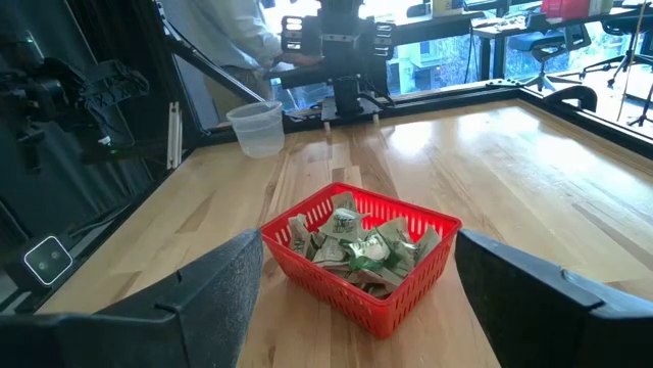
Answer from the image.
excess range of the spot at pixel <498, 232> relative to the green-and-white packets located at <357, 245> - 2.1 in
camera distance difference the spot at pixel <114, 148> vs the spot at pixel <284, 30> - 9.8 in
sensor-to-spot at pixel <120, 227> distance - 19.1 in
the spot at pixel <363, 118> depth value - 28.4 in
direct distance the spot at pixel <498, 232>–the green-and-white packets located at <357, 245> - 6.3 in
